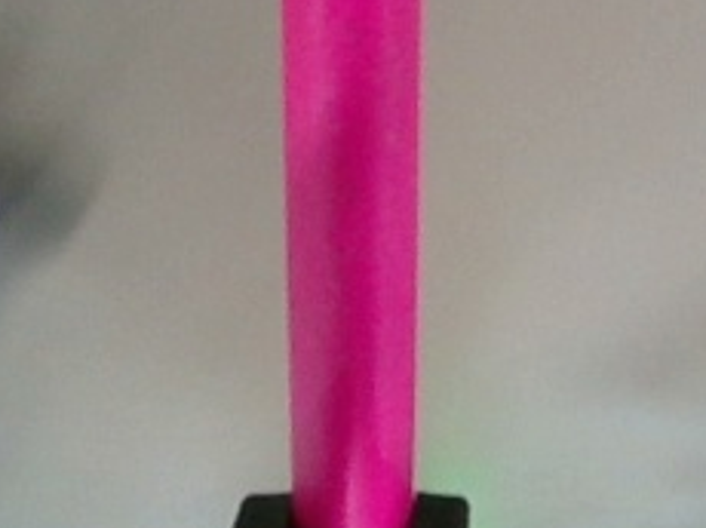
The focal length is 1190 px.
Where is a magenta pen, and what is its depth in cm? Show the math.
Pixel: (348, 225)
Opposite edges: (283, 67), (422, 67)
Size in pixels = 422 - 283 = 139 px
Actual size ~ 1.4 cm
Distance from the camera = focal length * actual size / size in pixels = 1190 * 1.4 / 139 = 12.0 cm
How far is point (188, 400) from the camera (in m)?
0.588
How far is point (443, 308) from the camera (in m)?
0.542
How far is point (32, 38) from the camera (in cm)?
38.0
